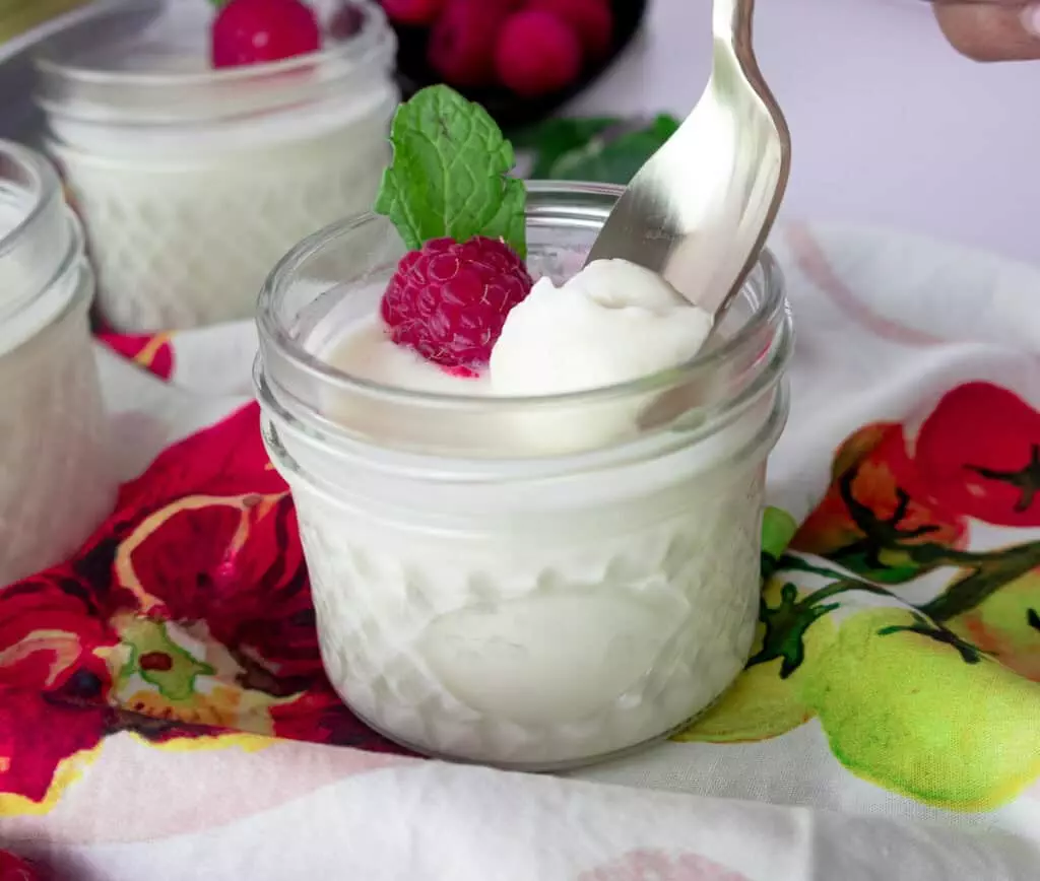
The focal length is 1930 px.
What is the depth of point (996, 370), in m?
0.337
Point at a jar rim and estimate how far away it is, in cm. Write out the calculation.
Location: (507, 401)
Edges: (257, 322), (773, 322)
Size in pixels = 773 − 257 = 516 px
Real size ≈ 6.8 cm
Depth = focal length × real size / size in pixels = 1930 × 6.8 / 516 = 25.4 cm
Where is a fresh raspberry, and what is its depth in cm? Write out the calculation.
Location: (455, 300)
Edges: (394, 341), (518, 257)
Size in pixels = √((518 − 394)² + (341 − 257)²) = 150 px
Real size ≈ 2.0 cm
Depth = focal length × real size / size in pixels = 1930 × 2.0 / 150 = 25.7 cm
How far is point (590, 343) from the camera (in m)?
0.244
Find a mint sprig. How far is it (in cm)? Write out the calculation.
Location: (450, 175)
Edges: (410, 99), (521, 256)
Size in pixels = √((521 − 410)² + (256 − 99)²) = 192 px
Real size ≈ 2.8 cm
Depth = focal length × real size / size in pixels = 1930 × 2.8 / 192 = 28.1 cm
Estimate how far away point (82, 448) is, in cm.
32.2
